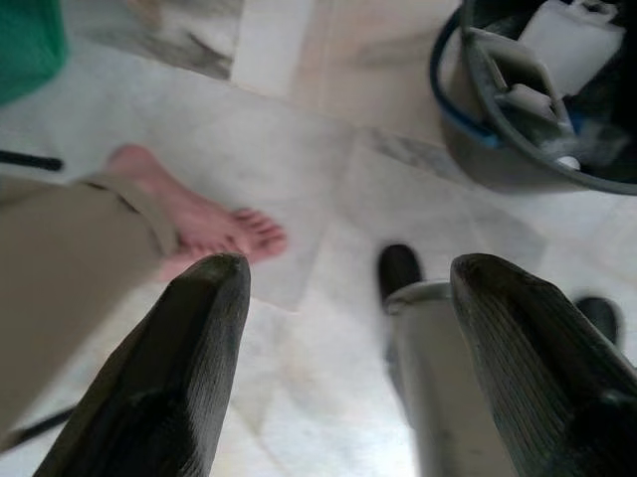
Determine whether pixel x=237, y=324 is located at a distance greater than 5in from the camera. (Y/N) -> N
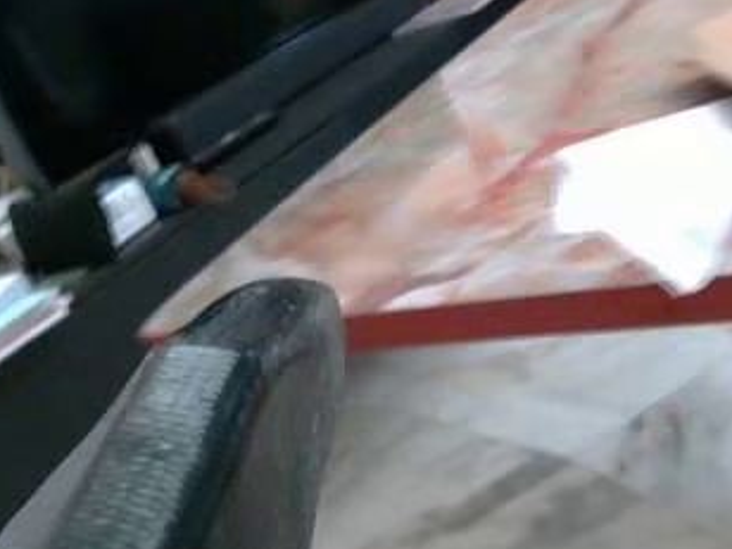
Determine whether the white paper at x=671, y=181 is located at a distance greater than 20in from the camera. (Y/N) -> N
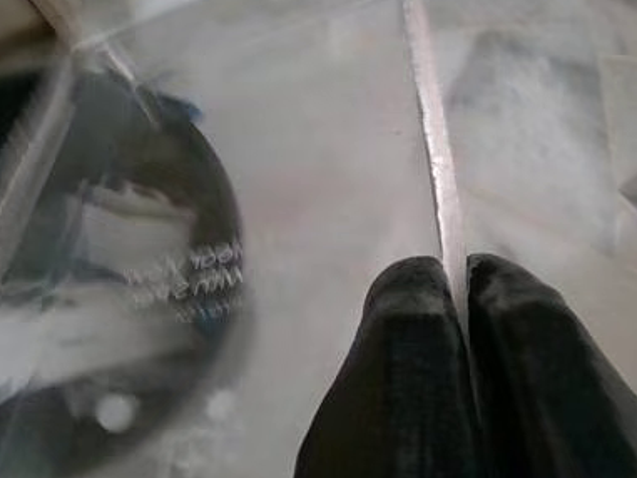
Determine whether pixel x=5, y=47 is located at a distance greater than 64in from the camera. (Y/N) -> N
